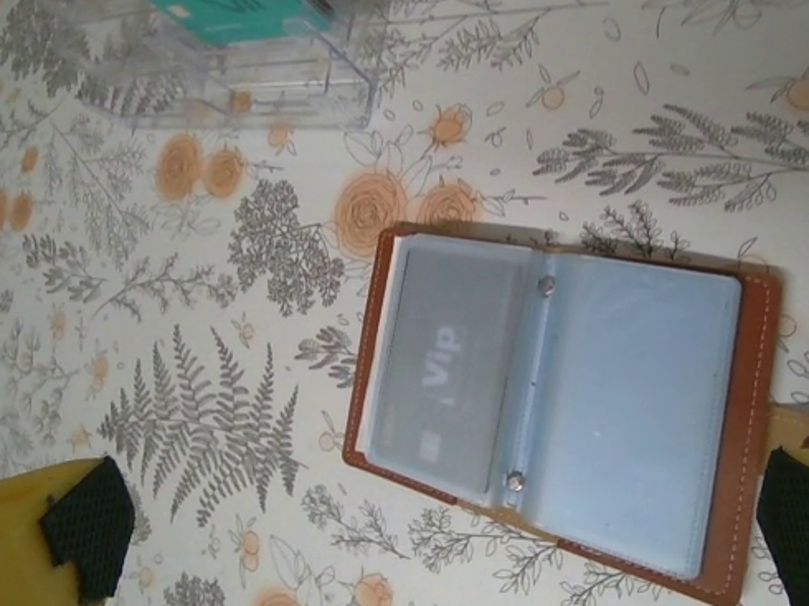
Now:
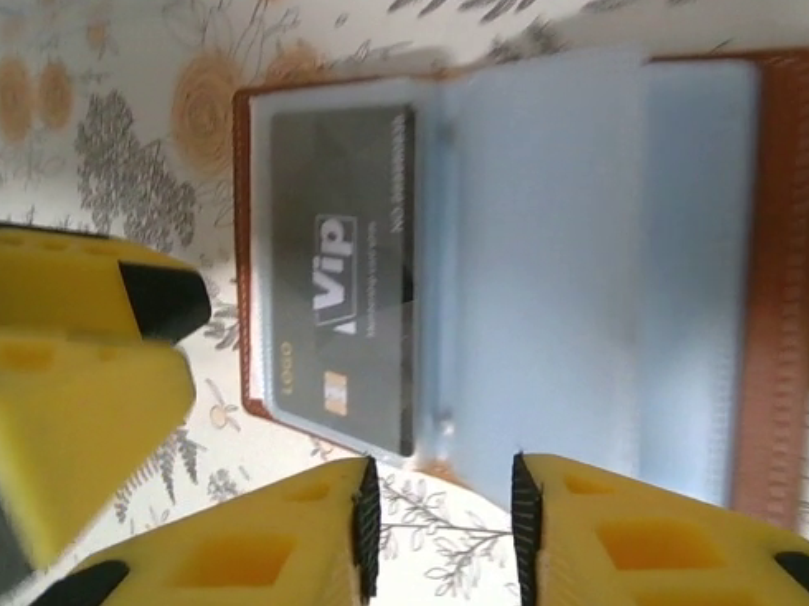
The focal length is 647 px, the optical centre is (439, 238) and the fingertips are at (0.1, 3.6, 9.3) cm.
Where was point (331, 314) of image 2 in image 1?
[435, 390]
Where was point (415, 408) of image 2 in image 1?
[494, 466]
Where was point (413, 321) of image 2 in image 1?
[502, 407]
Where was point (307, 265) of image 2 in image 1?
[422, 354]
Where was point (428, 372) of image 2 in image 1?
[507, 444]
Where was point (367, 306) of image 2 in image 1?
[466, 390]
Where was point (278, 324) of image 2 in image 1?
[388, 393]
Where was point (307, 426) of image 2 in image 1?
[400, 470]
